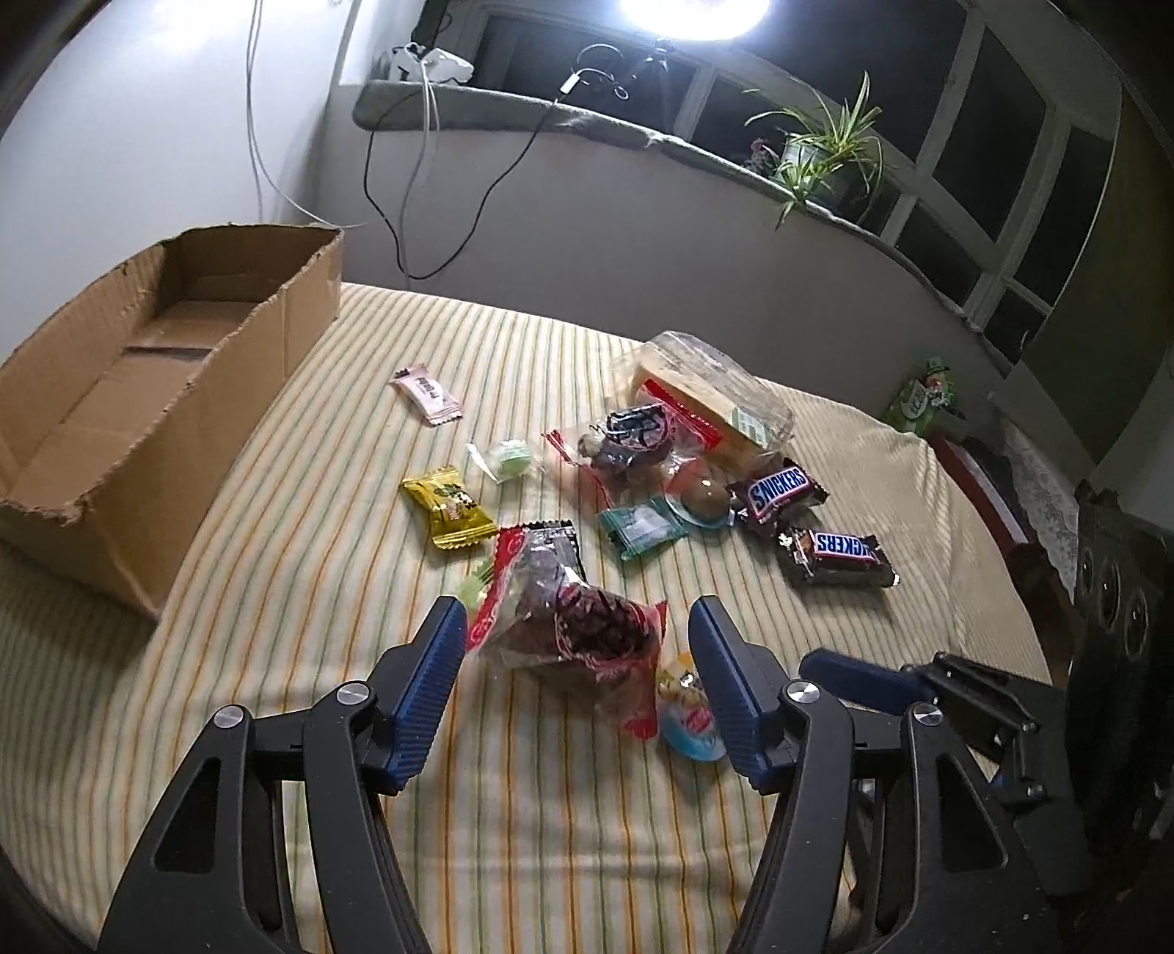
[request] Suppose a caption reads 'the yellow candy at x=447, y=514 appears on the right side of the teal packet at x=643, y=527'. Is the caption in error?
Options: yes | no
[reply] yes
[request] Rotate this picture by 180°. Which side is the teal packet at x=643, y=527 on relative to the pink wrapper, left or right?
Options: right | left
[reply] left
